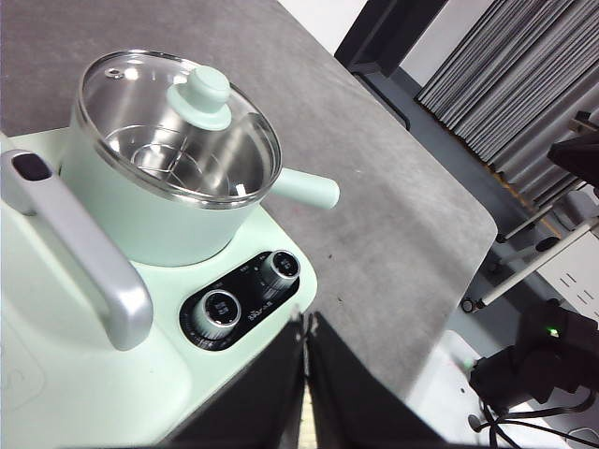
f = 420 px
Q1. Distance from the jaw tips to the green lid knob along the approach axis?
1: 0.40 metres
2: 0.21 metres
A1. 2

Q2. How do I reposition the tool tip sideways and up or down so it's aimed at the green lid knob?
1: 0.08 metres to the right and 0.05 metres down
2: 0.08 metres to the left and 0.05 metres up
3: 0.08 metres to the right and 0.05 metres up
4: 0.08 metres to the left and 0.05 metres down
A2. 2

